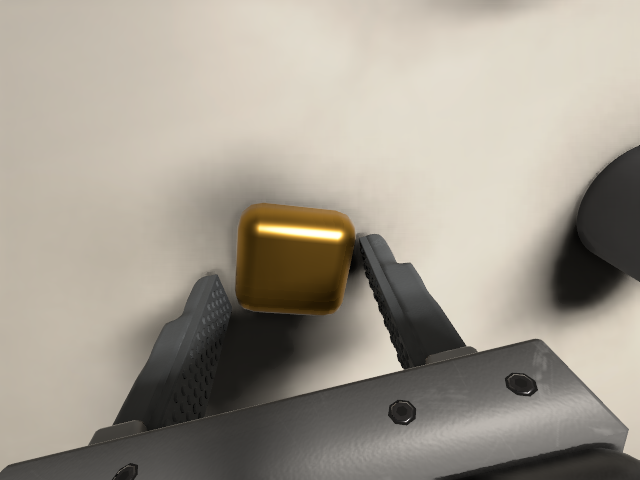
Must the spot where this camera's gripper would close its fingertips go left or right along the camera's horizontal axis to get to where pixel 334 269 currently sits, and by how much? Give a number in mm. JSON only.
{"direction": "right", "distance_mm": 19}

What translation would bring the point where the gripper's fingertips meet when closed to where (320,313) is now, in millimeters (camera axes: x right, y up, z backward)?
(13, -19, -1)

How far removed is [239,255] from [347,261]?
0.153 ft

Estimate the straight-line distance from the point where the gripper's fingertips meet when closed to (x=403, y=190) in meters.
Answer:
0.064

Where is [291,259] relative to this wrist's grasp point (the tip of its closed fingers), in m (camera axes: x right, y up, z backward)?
(0.000, 0.007, 0.014)

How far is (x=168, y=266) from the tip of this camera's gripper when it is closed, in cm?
6.3

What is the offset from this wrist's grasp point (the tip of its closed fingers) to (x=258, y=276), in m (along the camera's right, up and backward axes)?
(-0.014, 0.000, 0.011)

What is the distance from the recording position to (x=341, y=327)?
188 mm

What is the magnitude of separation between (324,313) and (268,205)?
0.056m

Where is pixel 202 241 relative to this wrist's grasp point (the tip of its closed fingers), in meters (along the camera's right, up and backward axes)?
(-0.044, 0.015, -0.005)

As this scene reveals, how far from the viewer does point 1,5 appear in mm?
115

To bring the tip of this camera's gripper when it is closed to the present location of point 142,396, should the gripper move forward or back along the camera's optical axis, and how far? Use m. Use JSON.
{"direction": "back", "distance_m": 0.061}

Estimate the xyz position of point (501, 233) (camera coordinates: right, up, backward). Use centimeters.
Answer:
(9.3, 0.3, -17.0)

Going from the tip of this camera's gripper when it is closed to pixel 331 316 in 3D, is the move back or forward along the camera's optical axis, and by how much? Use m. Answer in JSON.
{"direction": "forward", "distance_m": 0.031}

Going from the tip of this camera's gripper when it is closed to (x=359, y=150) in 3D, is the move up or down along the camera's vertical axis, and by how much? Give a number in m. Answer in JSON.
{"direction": "up", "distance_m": 0.055}

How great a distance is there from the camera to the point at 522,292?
18.8 cm

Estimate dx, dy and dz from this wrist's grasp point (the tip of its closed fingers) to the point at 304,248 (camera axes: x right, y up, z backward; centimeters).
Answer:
(0.6, 1.2, 1.5)

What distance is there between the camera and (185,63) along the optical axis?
127mm

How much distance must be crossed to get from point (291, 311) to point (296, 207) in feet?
0.157

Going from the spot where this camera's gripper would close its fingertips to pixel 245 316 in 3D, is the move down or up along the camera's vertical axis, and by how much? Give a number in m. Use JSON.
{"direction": "down", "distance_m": 0.026}
